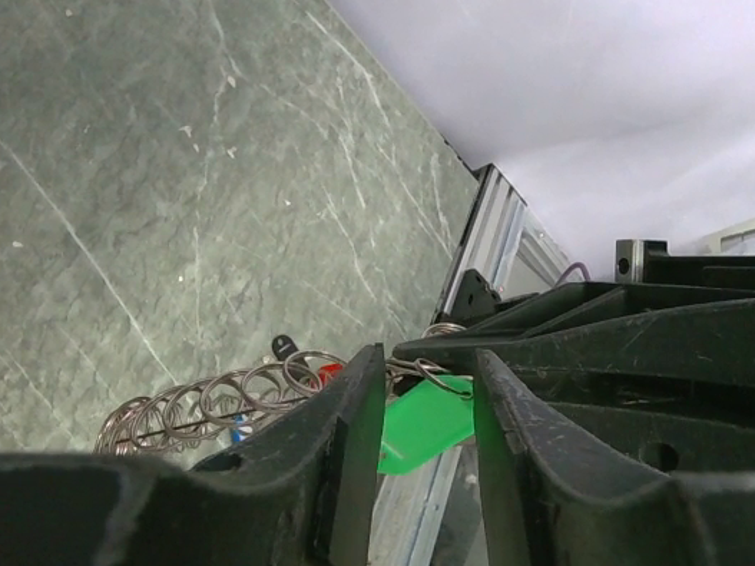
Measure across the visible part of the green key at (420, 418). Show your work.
True size: about 2.1 cm
Edge pixels: (406, 394), (441, 453)
Apparent size = sqrt((441 - 406)^2 + (453 - 394)^2) = 69 px
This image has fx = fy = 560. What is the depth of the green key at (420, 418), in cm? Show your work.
Distance from the camera = focal length * true size / apparent size = 560 * 2.1 / 69 = 17.0 cm
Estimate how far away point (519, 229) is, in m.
0.83
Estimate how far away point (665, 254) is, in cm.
20.0
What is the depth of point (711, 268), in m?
0.17
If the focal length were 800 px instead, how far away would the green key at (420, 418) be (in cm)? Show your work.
Distance from the camera = focal length * true size / apparent size = 800 * 2.1 / 69 = 24.3 cm
